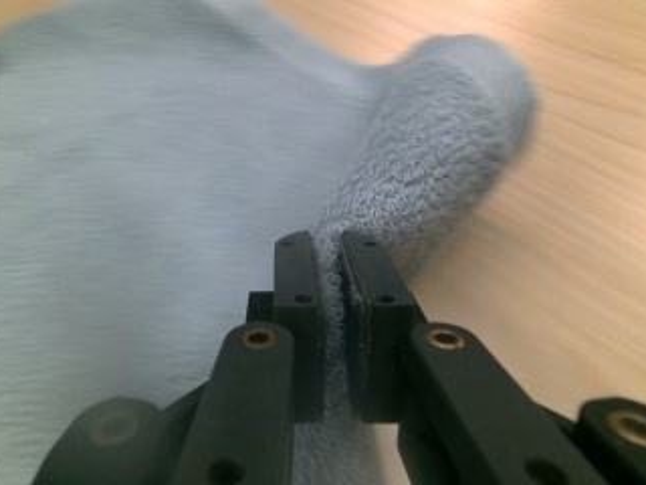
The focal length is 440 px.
1. Estimate how far from the lens the surface at [550, 298] is.
approx. 5.9 inches
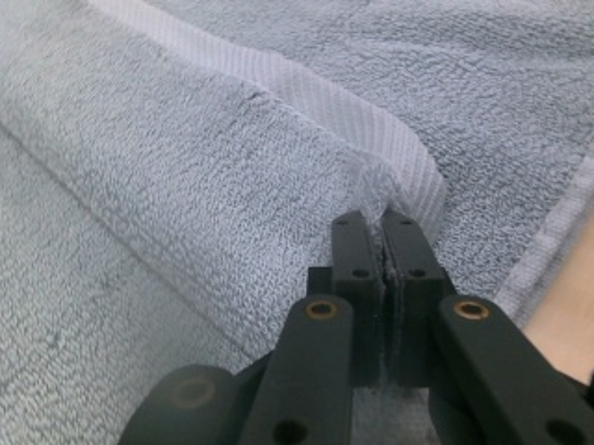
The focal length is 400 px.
2. Estimate how far from the lens the surface at [563, 353] is.
approx. 3.6 inches
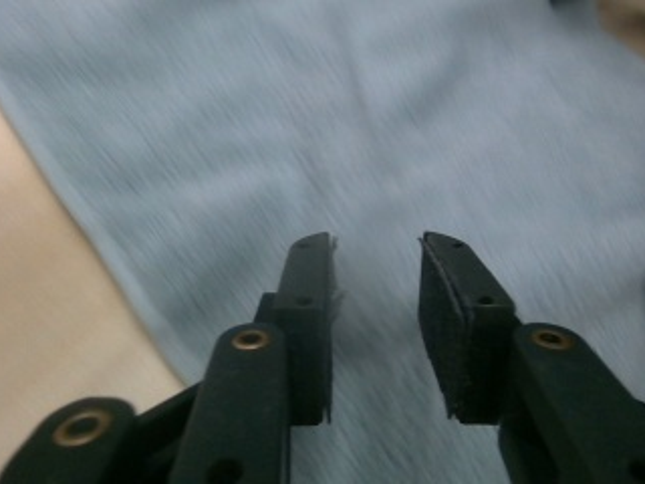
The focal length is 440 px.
3. Estimate how far from the lens the surface at [573, 261] is.
approx. 7.0 inches
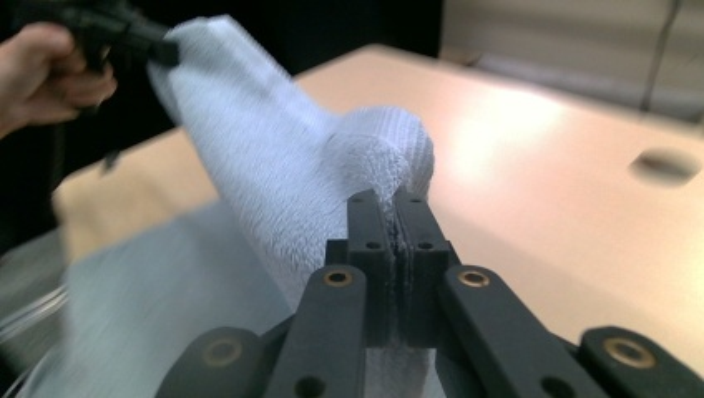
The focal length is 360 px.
4. Estimate how far from the lens the surface at [233, 193] is.
approx. 7.3 inches
